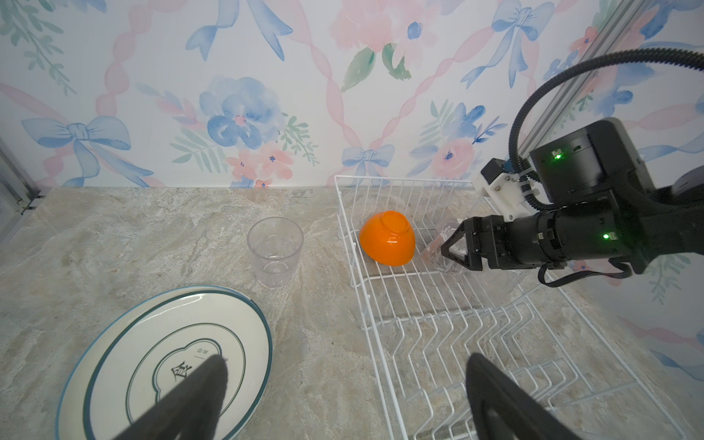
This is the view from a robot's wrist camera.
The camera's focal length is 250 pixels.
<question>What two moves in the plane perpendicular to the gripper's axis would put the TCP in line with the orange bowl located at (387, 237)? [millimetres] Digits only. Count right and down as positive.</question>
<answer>(+80, +133)</answer>
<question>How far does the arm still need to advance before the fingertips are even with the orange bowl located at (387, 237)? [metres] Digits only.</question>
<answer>0.335</answer>
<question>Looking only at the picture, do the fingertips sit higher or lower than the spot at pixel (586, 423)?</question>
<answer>Higher.</answer>
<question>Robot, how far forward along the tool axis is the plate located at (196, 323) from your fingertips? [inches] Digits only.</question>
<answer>7.1</answer>
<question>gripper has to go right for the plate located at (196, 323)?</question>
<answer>No.</answer>
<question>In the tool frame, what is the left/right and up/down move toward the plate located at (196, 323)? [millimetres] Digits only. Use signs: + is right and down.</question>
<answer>(-196, +166)</answer>
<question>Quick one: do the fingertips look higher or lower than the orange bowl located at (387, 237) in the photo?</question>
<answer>Lower.</answer>
